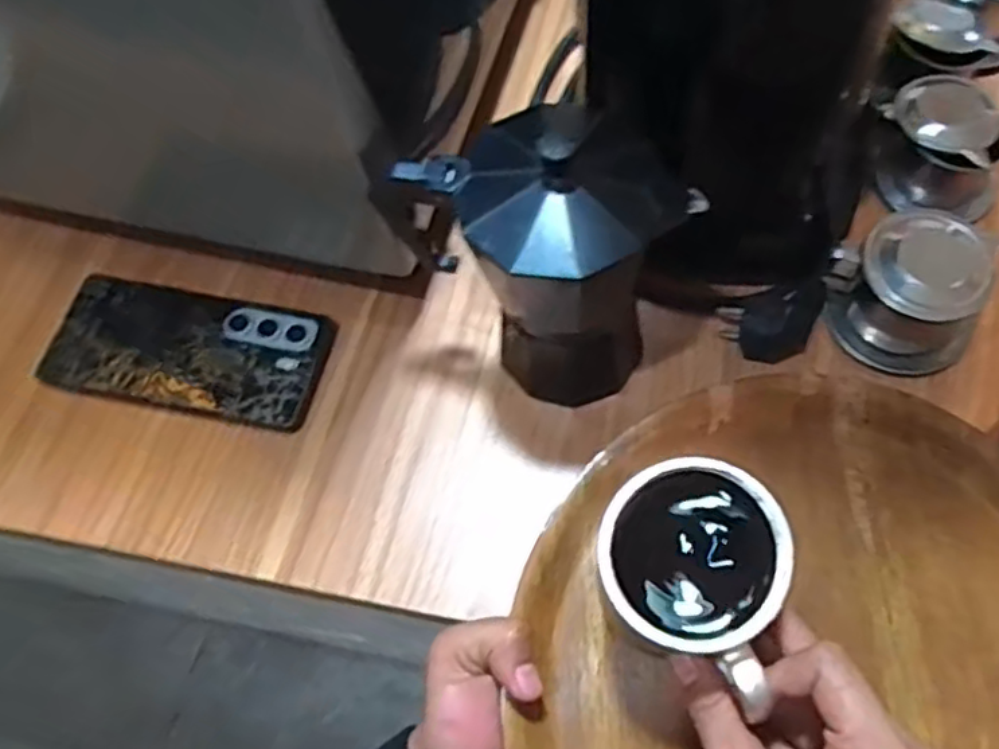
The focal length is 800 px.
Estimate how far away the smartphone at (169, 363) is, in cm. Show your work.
Edge pixels: (59, 326), (321, 378)
Actual span across the line of sight ≈ 16.4 cm
Apparent span = √((321 - 59)² + (378 - 326)²) = 267 px
Distance from the camera = focal length · actual span / apparent span = 800 · 16.4 / 267 = 49.1 cm
